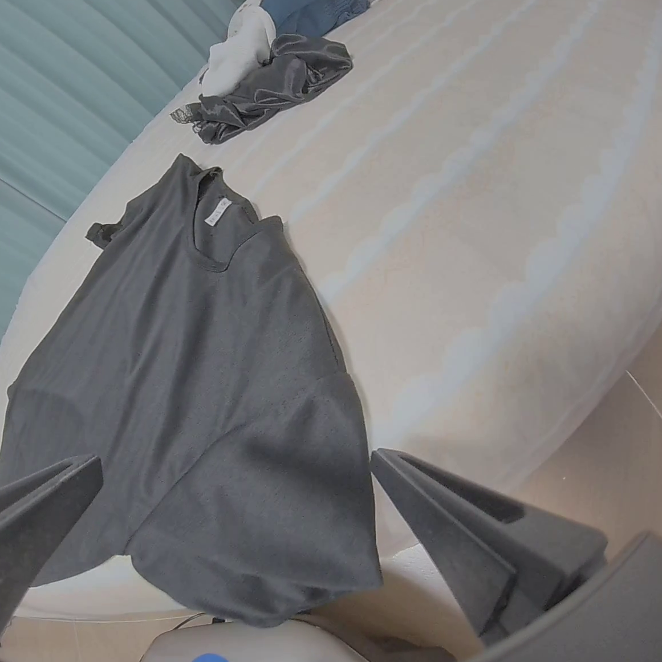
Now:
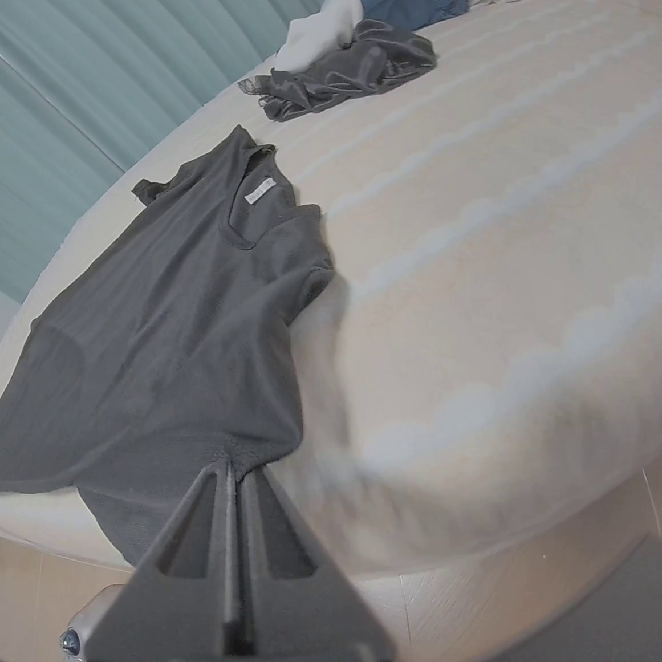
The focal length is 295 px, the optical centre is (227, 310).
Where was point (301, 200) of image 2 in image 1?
[261, 214]
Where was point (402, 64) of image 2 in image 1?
[321, 71]
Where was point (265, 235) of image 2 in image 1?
[235, 254]
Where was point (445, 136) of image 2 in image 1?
[378, 128]
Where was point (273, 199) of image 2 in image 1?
[234, 217]
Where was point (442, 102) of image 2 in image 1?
[368, 98]
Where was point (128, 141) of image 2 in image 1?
[64, 190]
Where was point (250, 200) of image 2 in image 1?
[210, 222]
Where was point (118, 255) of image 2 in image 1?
[86, 302]
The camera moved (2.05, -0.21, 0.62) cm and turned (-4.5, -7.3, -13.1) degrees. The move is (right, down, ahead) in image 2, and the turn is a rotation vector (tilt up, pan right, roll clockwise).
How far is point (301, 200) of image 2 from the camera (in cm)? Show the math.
Same point in image 1: (261, 214)
Lens distortion: small
Without the rotation = (261, 214) rotated by (4.5, 7.3, 13.1) degrees = (326, 200)
Shift in x = 326 - 301 = 25 px
Pixels from centre = 326 - 227 = 99 px
Depth = (focal length * move right - pixels from centre * move ahead) / shift = (295 * 2.05 - 99 * 0.62) / 25 = (604.75 - 61.38) / 25 = 543.37 / 25 = 21.7 cm
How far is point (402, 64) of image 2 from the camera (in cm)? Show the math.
Same point in image 1: (321, 71)
Lens distortion: too large to triangulate
Estimated depth ~ 23.0 cm
